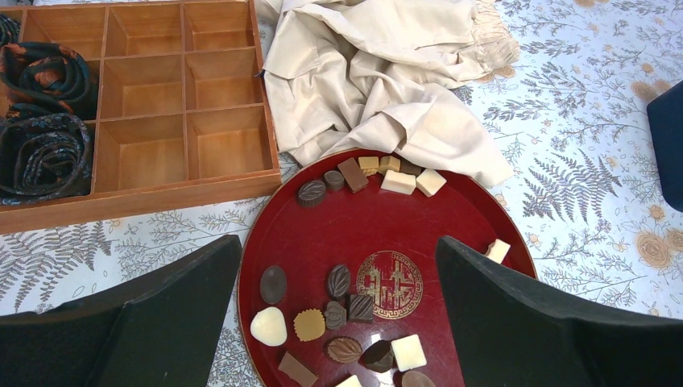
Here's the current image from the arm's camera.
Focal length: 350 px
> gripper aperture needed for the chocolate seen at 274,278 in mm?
Best guess: 24 millimeters.
